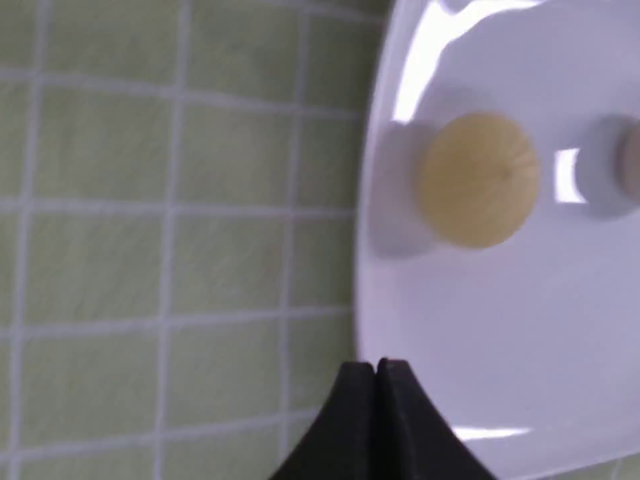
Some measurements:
Prompt: How far does the point at (x=54, y=156) lie from the point of view of this shot (inches)? Roughly is fine. Leave out the unit.
Response: 9

Prompt: Compute the norm of the vector from the point at (x=565, y=88) to the point at (x=263, y=409). (Unit: inches) Roughly is fine. Leave out the unit.
Response: 8

Prompt: which one closer to camera, the point at (x=250, y=371) or the point at (x=565, y=88)?
Response: point at (x=250, y=371)

Prompt: Estimate depth: the point at (x=305, y=183). (Unit: inches) Roughly is fine. Leave out the unit.
Response: 10

Prompt: For this image, determine the depth of the point at (x=263, y=409). (Unit: inches) Roughly is fine. Leave out the unit.
Response: 10

Prompt: the depth at the point at (x=506, y=216) (inches)? Roughly is fine. Leave out the unit.
Response: 10

Prompt: For this image, determine the depth of the point at (x=317, y=233). (Unit: inches) Roughly is fine. Leave out the unit.
Response: 10

